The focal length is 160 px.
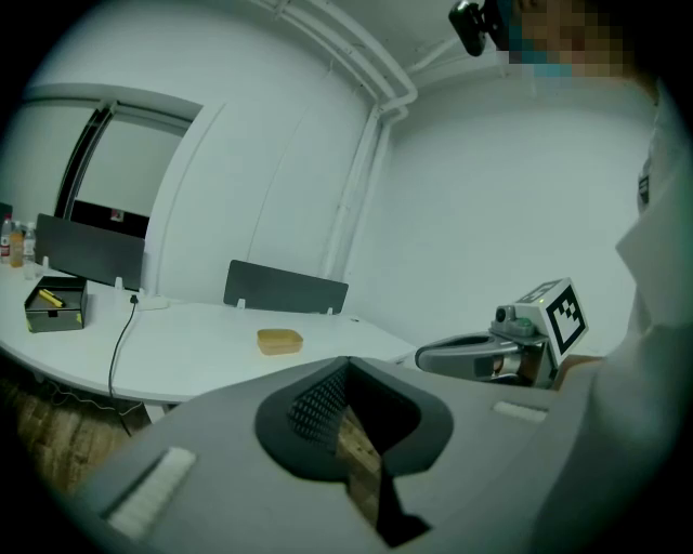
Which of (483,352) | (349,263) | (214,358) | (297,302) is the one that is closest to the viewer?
(483,352)

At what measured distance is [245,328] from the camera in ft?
2.003

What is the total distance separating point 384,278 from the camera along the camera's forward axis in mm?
1257

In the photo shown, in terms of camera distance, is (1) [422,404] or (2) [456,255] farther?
(2) [456,255]

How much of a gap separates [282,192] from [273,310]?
718 mm

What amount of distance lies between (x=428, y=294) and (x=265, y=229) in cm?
110.6

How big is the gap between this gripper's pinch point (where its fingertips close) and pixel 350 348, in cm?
69.2

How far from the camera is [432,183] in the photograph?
43.90 inches

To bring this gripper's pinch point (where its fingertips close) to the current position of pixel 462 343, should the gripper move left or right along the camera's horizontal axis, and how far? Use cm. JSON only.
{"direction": "right", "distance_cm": 13.6}

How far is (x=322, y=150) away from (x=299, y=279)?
0.934 metres

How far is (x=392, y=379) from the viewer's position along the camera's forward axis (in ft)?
0.232

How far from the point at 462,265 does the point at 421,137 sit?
1.323 m

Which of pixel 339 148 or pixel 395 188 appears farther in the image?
pixel 395 188

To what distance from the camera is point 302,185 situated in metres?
0.979

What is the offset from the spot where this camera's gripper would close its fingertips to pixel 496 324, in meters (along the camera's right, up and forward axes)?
(0.183, -0.008, 0.051)

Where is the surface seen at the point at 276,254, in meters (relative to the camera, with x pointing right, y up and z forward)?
(-0.433, 0.132, 0.965)

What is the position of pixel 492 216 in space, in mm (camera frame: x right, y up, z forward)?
(940, 383, 816)

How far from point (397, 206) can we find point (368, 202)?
0.252 meters

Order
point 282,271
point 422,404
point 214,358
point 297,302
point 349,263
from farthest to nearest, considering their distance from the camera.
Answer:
point 349,263 > point 297,302 > point 282,271 > point 214,358 > point 422,404

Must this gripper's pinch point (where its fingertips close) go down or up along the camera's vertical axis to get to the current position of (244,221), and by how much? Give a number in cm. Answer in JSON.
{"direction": "up", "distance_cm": 35.9}

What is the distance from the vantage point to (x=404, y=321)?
3.593ft

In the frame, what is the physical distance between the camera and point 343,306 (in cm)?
130.1

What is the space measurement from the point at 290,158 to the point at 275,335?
3.392 ft

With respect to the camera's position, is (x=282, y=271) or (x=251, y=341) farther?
(x=282, y=271)

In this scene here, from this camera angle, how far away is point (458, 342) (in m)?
0.170

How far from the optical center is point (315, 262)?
1162 mm

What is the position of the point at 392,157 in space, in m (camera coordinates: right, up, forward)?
(0.469, 1.214, 1.422)
